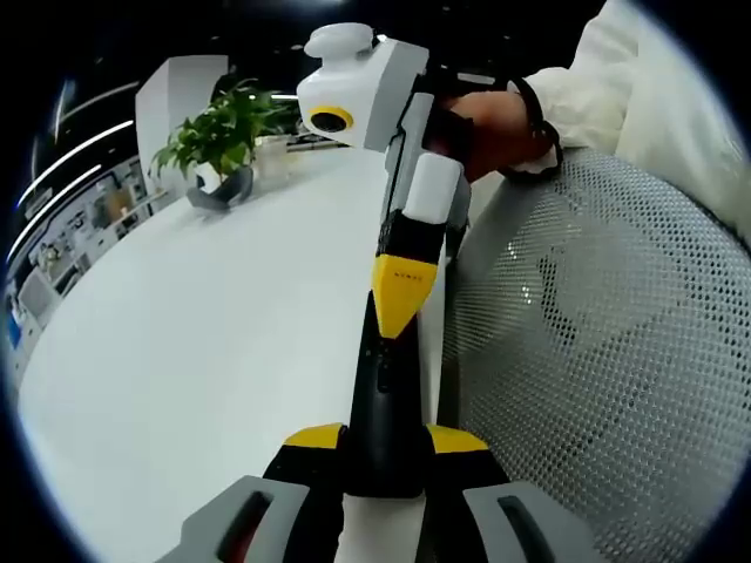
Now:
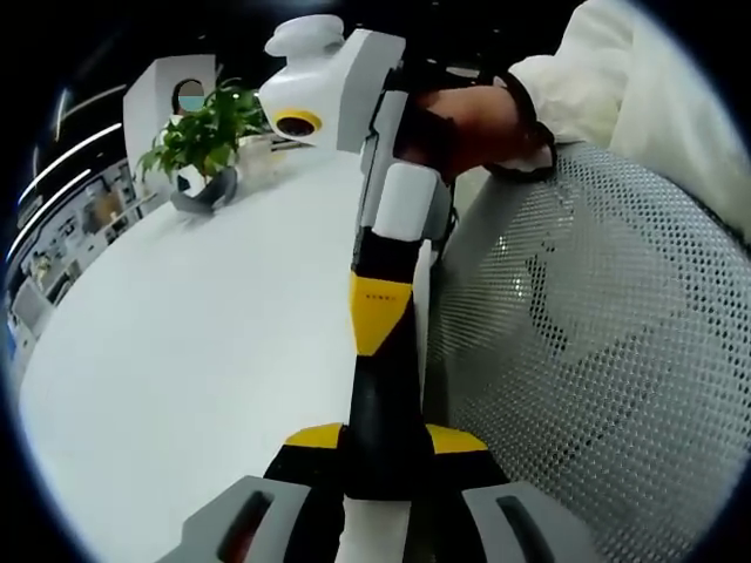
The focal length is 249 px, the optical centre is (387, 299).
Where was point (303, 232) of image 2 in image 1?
[320, 231]
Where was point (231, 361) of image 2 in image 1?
[247, 350]
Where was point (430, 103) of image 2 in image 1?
[451, 105]
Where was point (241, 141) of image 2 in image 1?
[257, 140]
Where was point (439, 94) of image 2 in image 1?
[460, 97]
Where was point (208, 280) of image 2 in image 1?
[224, 273]
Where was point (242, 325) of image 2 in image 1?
[259, 316]
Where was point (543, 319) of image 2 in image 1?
[554, 312]
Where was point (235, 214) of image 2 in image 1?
[251, 212]
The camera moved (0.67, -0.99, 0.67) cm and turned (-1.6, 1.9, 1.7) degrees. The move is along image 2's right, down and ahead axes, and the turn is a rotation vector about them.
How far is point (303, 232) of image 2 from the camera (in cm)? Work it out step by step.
Same point in image 1: (320, 231)
Lens distortion: small
Without the rotation = (320, 231) rotated by (1.6, -1.9, -1.7) degrees = (308, 225)
Shift in y = 225 − 232 = -7 px, too small to triangulate
Depth ≈ 31.2 cm
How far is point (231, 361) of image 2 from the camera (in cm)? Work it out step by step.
Same point in image 1: (247, 350)
Lens distortion: too large to triangulate
Depth ≈ 16.1 cm
